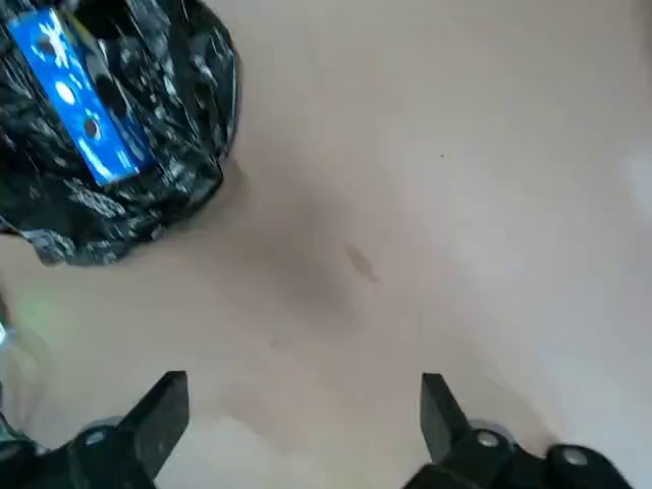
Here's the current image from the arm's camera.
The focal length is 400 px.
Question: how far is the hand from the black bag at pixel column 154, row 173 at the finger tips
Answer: 17.4 inches in a straight line.

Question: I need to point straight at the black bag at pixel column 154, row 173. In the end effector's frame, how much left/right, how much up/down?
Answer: It's 8.8 inches to the left and 4.1 inches up.

